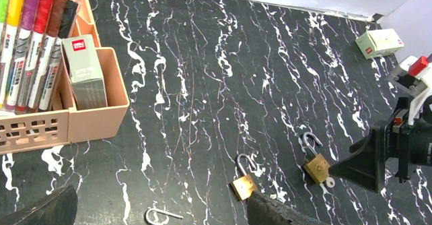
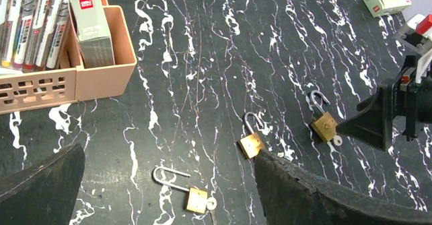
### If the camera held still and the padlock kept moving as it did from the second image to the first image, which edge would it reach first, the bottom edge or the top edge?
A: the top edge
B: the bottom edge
B: the bottom edge

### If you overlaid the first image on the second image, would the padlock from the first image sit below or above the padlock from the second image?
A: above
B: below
B: below

